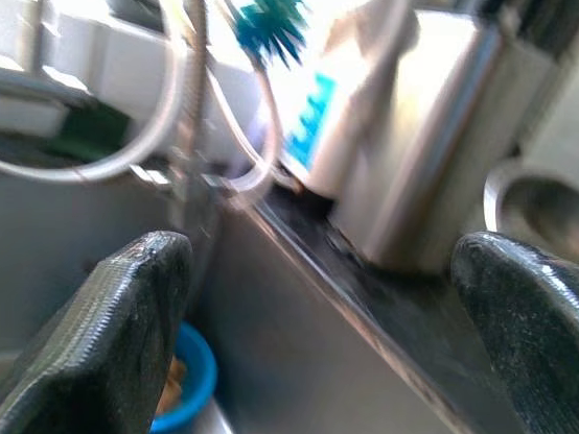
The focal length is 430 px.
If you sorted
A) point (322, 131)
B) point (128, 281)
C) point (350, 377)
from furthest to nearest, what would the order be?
1. point (322, 131)
2. point (350, 377)
3. point (128, 281)

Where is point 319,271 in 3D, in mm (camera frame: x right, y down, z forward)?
(26, 48, 367)

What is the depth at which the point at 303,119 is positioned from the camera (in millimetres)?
488

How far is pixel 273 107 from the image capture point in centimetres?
34.7

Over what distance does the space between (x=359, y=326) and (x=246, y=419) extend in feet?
0.630

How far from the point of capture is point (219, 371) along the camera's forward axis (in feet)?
1.538

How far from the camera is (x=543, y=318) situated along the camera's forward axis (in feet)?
0.225

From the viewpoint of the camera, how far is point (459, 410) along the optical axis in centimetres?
26.0

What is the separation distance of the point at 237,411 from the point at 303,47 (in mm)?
364

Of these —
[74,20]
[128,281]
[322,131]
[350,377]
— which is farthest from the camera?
[322,131]

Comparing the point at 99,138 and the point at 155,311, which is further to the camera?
the point at 99,138

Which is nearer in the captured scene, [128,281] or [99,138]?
[128,281]

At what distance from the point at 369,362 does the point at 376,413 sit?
36mm

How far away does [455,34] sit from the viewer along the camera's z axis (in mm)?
344

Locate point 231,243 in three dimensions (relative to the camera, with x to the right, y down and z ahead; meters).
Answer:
(-0.064, 0.029, 0.465)

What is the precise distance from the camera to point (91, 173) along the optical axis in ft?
1.237

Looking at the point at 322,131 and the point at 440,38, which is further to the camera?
the point at 322,131

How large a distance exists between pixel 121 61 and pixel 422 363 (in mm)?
389

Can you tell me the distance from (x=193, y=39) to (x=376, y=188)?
21.3cm

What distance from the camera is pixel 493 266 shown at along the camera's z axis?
0.276 feet

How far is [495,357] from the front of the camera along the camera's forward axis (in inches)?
3.29

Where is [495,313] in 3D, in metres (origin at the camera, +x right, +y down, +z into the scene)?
(0.042, 0.020, 0.083)

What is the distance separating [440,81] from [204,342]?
0.369m
